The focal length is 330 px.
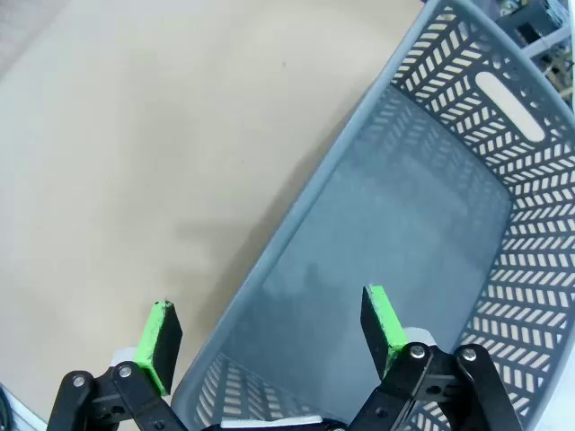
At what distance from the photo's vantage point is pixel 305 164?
0.858 ft

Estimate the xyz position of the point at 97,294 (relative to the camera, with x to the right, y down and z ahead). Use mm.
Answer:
(-149, 56, 221)

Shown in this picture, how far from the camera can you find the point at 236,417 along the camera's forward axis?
14.9 centimetres

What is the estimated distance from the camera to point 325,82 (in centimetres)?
27.2

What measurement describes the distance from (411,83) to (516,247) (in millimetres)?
186

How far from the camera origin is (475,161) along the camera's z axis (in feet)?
0.961

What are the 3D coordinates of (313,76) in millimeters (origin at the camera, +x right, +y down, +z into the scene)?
(22, -130, 271)

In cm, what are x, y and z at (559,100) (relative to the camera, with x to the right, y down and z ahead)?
(20.9, -9.5, 17.6)

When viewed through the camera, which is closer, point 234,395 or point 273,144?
point 234,395

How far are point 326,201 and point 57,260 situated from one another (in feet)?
0.739

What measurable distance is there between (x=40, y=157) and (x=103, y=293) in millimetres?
129

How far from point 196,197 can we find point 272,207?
0.195 feet

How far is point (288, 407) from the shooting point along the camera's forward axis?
0.690ft

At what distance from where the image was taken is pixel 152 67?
9.58 inches

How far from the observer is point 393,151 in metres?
0.274

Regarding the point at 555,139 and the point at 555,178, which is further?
the point at 555,178

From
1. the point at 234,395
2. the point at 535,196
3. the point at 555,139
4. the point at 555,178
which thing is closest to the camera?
the point at 234,395

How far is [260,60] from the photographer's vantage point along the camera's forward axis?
0.861ft

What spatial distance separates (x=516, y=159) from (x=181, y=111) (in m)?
0.306

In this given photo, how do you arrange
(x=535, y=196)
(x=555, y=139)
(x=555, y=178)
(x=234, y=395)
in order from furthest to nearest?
1. (x=535, y=196)
2. (x=555, y=178)
3. (x=555, y=139)
4. (x=234, y=395)

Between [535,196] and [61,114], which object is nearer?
[61,114]

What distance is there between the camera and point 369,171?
0.879 ft

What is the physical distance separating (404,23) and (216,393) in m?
0.384
